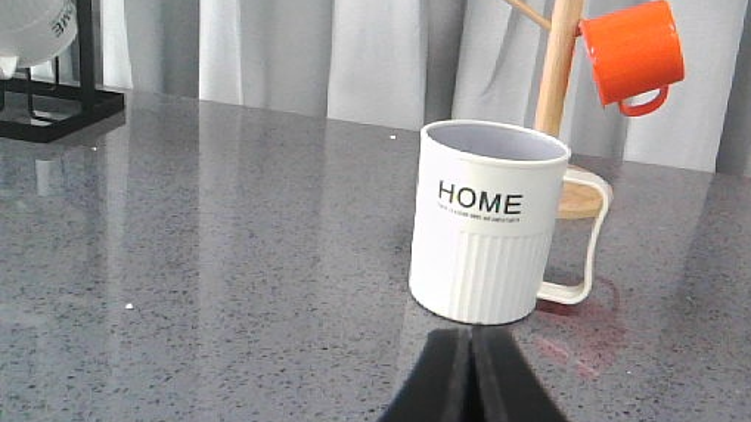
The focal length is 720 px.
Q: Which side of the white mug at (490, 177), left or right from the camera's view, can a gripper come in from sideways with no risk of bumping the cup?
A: Left
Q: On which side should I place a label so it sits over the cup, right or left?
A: Right
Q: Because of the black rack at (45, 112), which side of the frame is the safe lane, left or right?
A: Right
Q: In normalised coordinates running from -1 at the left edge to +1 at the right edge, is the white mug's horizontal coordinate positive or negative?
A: Positive
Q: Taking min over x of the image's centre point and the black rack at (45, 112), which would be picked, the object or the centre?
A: The object
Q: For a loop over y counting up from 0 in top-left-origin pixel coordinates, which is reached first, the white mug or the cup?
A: The cup
